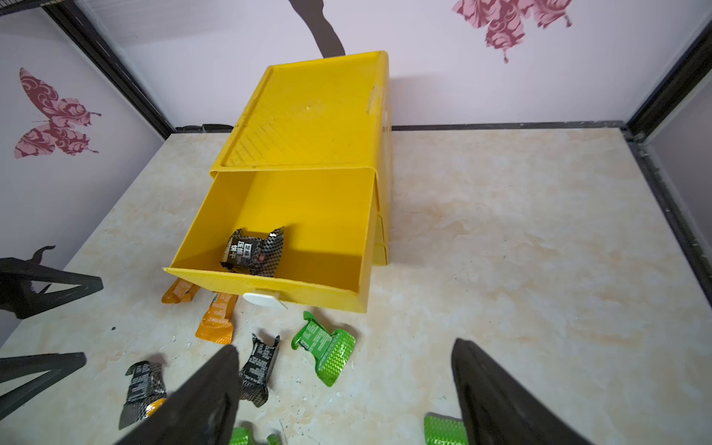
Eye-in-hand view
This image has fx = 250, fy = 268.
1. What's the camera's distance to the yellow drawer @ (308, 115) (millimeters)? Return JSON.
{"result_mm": 307}
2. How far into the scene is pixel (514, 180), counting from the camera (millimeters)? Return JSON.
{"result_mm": 458}
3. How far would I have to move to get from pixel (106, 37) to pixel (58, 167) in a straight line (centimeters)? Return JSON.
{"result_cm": 32.8}
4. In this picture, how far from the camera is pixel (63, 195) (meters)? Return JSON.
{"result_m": 0.598}
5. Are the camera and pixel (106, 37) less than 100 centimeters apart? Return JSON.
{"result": true}
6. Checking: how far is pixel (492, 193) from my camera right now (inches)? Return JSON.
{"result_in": 17.8}
